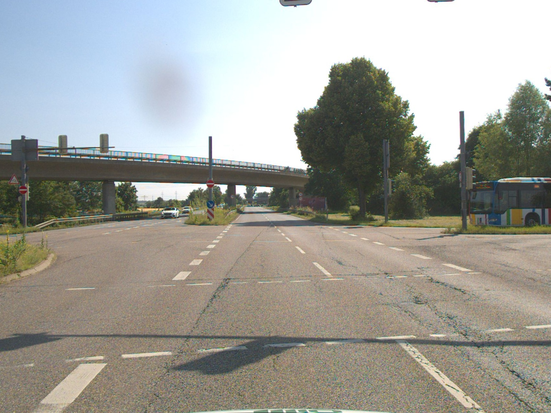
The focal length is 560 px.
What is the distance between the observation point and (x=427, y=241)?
923 inches

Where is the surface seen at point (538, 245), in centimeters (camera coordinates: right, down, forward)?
(980, 139, 2089)

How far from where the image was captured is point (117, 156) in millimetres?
67445

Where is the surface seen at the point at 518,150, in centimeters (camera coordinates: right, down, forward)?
(2001, -440, 4614)

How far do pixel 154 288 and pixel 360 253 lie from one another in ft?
28.9

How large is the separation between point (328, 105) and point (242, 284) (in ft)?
142

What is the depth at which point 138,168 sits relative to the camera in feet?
237

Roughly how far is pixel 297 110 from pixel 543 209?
2564 centimetres

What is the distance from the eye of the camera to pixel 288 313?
7.87 meters

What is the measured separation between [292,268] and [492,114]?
137ft

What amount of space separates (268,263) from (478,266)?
5258 mm

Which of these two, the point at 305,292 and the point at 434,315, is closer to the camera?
the point at 434,315

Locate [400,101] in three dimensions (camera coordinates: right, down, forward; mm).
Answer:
(11738, -9367, 52190)

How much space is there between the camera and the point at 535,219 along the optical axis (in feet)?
111

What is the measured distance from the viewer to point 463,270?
13118 mm

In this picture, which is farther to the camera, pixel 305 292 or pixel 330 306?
pixel 305 292

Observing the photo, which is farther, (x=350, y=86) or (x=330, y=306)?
(x=350, y=86)

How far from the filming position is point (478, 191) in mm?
34259

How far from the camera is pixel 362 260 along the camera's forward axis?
15439mm

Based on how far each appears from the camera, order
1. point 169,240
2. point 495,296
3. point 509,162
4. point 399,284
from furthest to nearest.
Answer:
1. point 509,162
2. point 169,240
3. point 399,284
4. point 495,296

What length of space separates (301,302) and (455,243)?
15.0 meters

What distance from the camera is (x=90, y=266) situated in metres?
13.8

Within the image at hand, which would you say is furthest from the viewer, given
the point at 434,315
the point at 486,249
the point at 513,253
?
the point at 486,249
